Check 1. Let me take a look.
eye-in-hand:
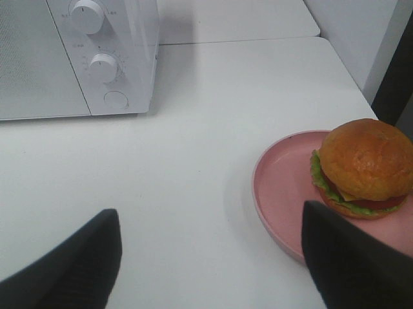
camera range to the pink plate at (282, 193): 16.1 in.
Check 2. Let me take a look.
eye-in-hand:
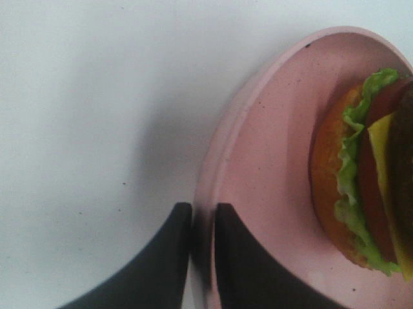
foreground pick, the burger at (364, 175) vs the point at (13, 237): The point at (13, 237).
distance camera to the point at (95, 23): 5.2 in.
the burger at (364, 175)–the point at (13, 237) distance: 5.7 in.
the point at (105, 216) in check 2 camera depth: 5.3 in.
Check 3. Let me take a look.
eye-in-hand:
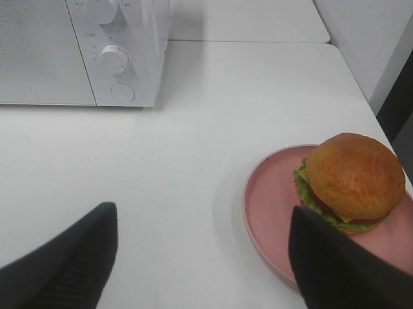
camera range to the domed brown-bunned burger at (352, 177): 12.6 in.
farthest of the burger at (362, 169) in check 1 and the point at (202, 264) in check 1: The point at (202, 264) in check 1.
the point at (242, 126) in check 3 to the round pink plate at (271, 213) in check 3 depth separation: 4.1 in.
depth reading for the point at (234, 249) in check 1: 14.9 in.
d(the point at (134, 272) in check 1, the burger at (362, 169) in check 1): 10.4 in.
